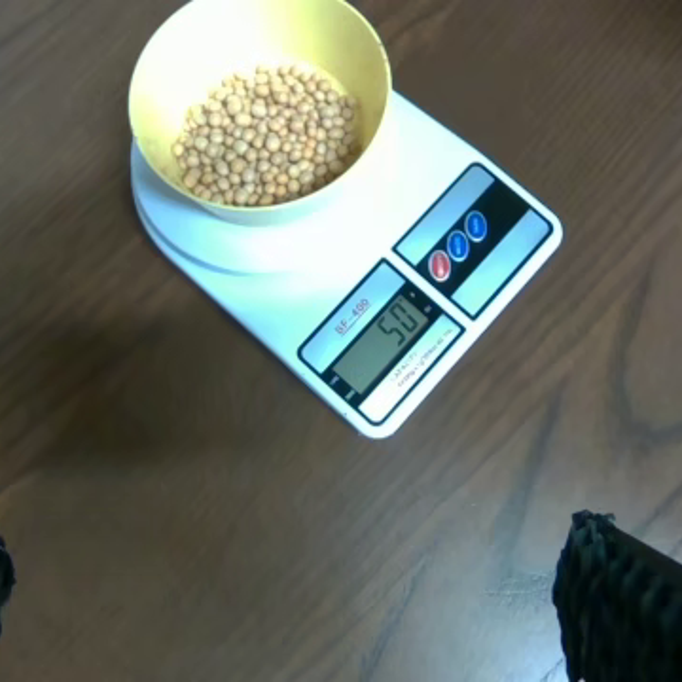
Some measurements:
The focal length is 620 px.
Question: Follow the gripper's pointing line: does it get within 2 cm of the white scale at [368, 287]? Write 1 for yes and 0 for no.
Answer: 0

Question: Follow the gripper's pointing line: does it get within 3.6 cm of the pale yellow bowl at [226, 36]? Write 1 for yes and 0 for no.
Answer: 0

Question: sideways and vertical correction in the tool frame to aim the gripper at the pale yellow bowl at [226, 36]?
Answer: left: 30 mm and up: 74 mm

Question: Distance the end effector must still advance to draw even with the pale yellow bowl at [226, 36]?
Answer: about 274 mm

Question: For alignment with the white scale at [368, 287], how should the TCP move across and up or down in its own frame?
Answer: right: 42 mm and down: 41 mm

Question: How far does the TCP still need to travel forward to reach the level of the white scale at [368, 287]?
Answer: about 223 mm

